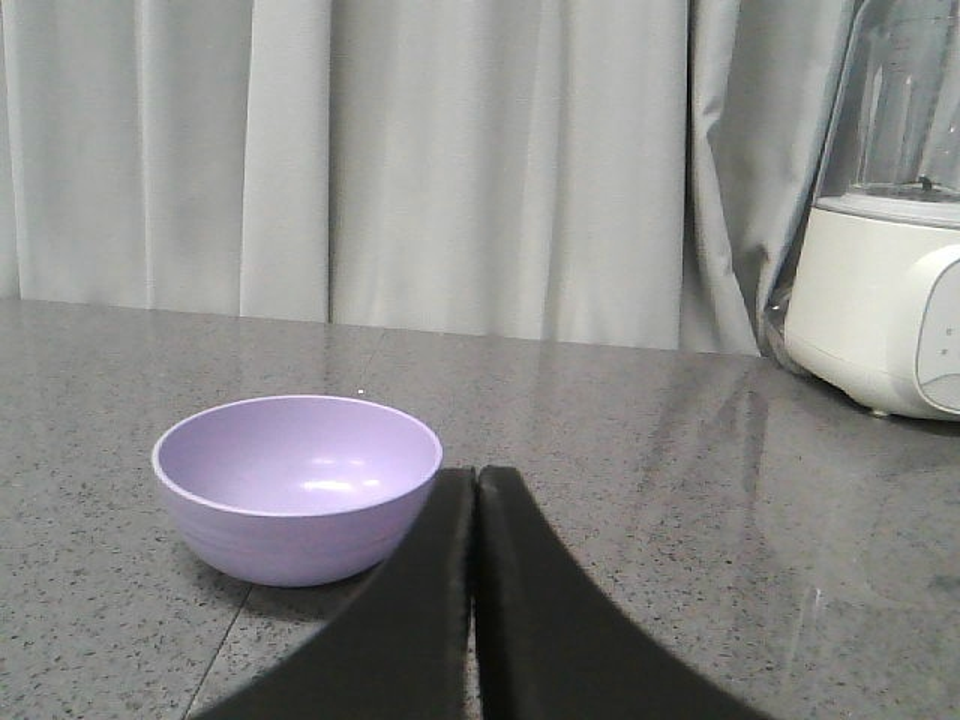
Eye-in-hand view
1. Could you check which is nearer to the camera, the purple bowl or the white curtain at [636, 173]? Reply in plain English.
the purple bowl
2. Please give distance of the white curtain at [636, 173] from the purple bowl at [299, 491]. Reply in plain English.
I get 20.3 inches.
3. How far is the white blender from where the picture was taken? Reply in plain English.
Around 24.7 inches.
